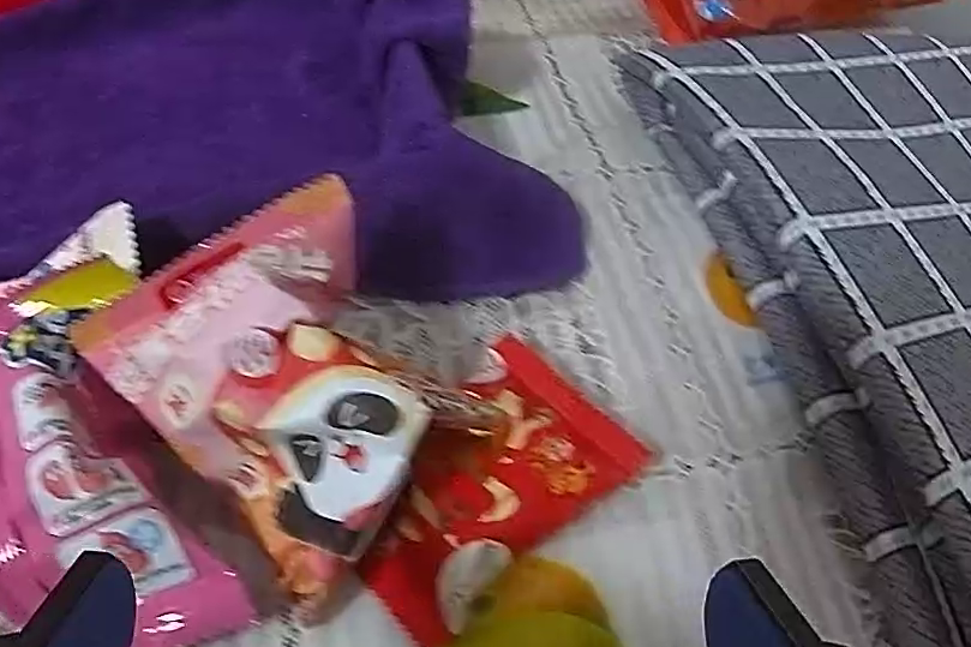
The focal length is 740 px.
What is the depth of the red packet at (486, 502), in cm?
19.4
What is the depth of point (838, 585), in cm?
16.8
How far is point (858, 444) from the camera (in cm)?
17.4
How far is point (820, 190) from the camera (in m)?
0.204
